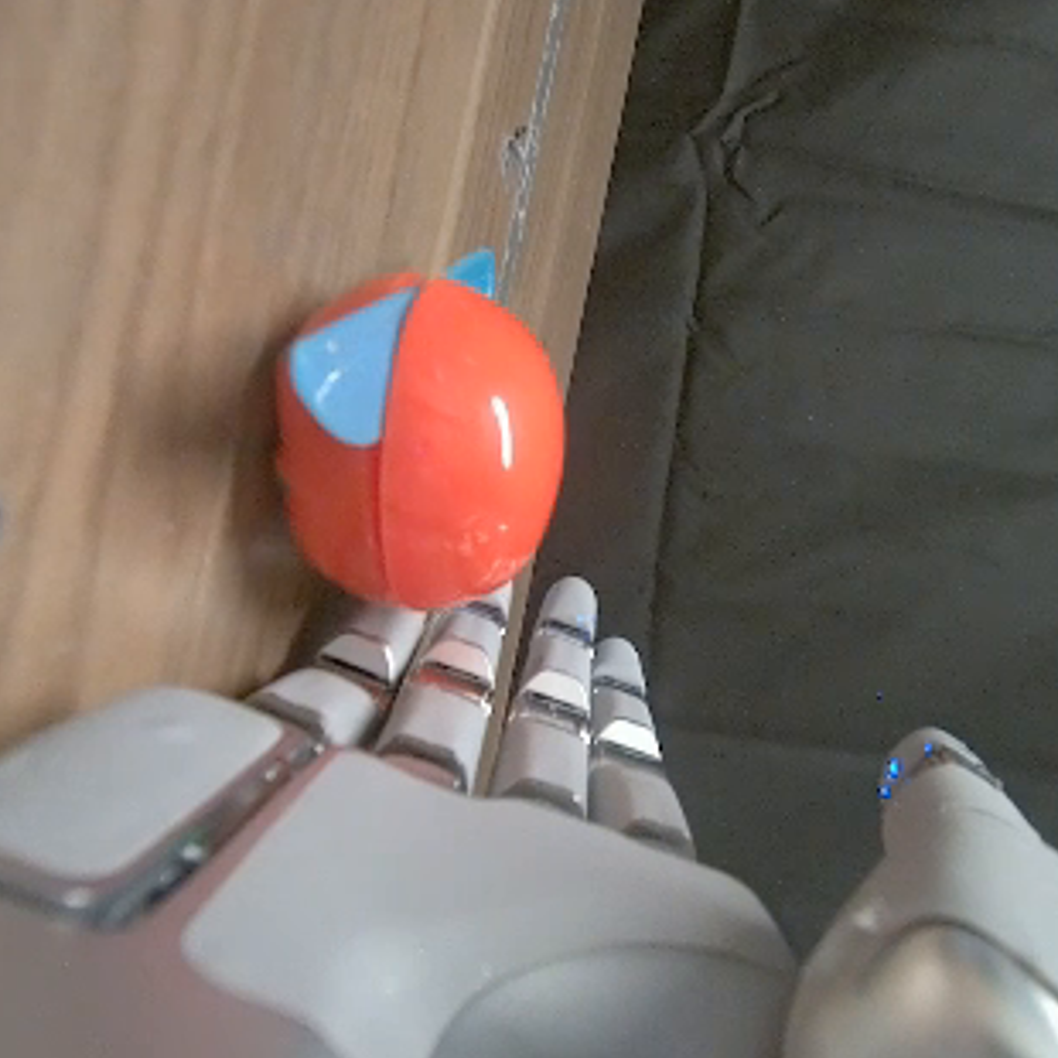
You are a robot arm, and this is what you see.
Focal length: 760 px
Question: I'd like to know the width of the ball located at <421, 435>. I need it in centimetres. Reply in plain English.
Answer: A grasp on the ball located at <421, 435> requires a jaw opening of about 4.7 cm.

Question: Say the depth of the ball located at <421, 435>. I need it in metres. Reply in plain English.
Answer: In camera coordinates, the ball located at <421, 435> has a depth of 0.114 m.

